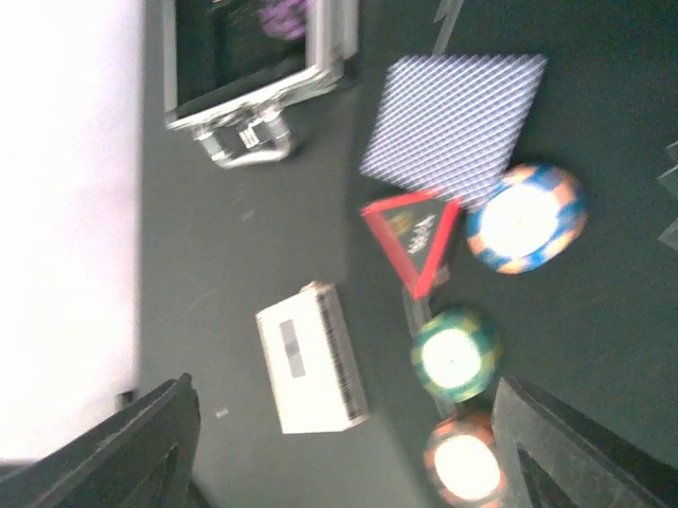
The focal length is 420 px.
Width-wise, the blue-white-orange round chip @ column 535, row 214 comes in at 48 millimeters.
